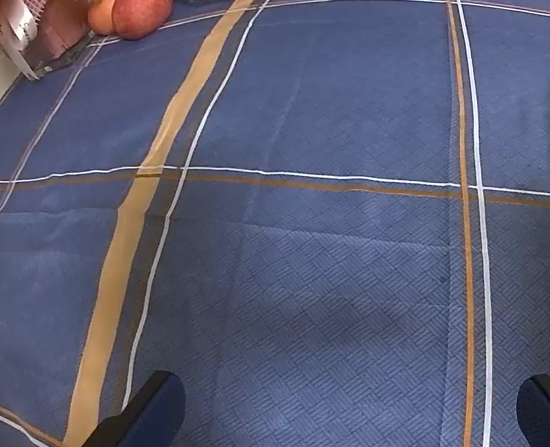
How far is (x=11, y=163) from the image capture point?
1.275 ft

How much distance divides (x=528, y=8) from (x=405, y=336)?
0.34 meters

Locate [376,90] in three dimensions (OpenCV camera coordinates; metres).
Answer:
(0.072, -0.098, 0.275)

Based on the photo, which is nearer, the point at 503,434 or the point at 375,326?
the point at 503,434

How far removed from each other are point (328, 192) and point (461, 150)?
0.294ft

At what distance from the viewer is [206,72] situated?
1.125ft

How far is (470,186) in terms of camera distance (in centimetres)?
21.7

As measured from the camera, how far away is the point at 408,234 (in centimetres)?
21.3

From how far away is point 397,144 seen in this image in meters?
0.25

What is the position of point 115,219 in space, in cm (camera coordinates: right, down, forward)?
(-12.0, -0.5, 28.3)

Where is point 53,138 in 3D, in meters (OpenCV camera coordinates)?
(-0.241, -0.093, 0.377)

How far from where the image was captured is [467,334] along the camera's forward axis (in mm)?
177

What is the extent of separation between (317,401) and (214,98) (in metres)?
0.24

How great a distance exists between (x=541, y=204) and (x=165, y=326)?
236mm

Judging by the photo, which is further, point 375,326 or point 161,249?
point 161,249

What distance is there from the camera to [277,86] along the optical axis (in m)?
0.30

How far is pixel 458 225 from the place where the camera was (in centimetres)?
20.7

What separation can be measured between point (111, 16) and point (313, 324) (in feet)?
1.42

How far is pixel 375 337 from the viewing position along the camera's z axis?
19.0 cm

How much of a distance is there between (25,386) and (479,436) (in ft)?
0.97

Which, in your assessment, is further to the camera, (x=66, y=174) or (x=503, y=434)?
(x=66, y=174)

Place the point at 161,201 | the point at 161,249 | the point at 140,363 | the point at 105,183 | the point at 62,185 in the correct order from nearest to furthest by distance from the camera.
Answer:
1. the point at 140,363
2. the point at 161,249
3. the point at 161,201
4. the point at 105,183
5. the point at 62,185

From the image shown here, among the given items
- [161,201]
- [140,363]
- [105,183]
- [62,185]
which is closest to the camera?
[140,363]
